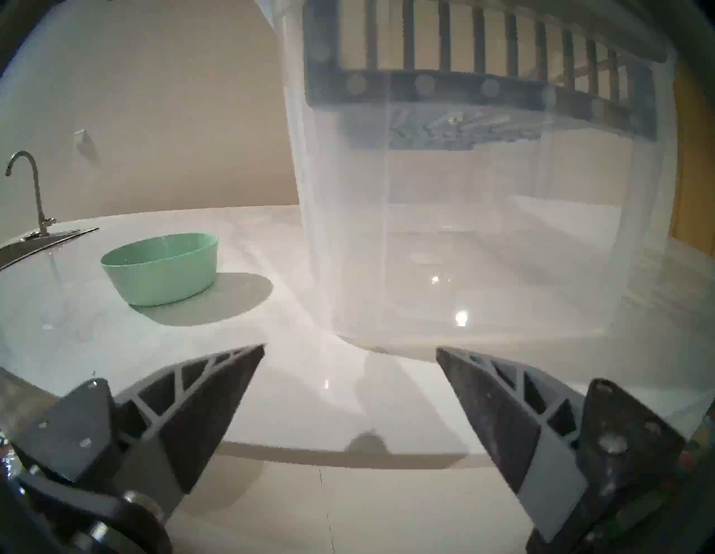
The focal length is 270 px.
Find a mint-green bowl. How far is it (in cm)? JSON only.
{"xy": [160, 270], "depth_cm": 21.8}
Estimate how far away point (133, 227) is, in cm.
65.8
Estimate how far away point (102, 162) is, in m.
1.094
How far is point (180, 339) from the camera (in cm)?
19.0
